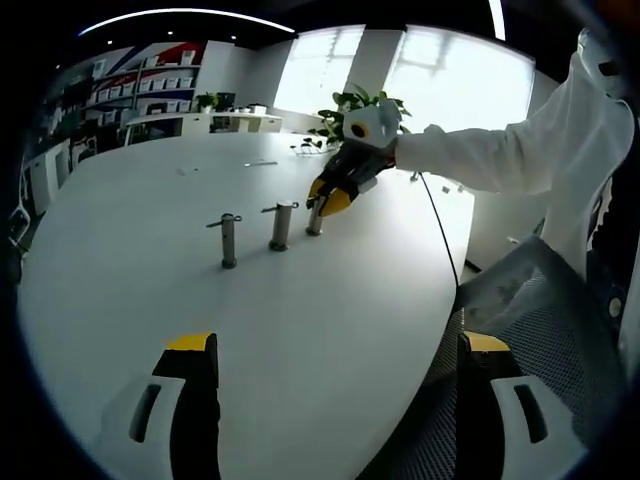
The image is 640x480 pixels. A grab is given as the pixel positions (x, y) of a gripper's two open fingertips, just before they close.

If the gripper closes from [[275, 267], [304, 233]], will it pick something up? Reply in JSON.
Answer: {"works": false, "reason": "misses"}

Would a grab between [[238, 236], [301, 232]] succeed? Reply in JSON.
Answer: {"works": false, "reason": "slips"}

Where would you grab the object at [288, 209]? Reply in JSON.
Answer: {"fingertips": [[264, 240], [293, 215]]}

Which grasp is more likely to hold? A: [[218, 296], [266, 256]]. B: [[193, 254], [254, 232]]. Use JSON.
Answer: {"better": "B", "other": "misses"}

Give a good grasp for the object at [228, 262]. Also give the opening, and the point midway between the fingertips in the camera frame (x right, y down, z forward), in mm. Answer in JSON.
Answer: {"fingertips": [[202, 256], [246, 228]], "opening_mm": 69, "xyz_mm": [-115, -3, 207]}

